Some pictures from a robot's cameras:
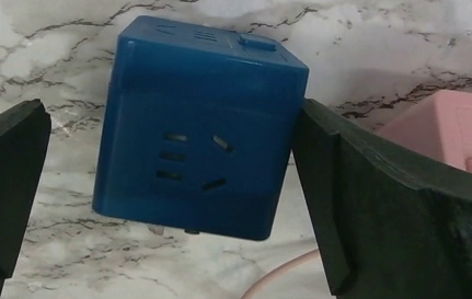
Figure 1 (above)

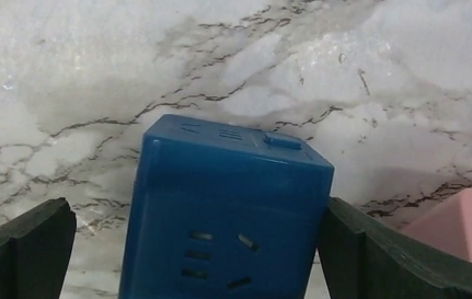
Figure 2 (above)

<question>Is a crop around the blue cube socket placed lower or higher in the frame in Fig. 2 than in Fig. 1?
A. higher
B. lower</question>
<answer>B</answer>
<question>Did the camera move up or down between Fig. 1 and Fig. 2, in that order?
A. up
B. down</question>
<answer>A</answer>
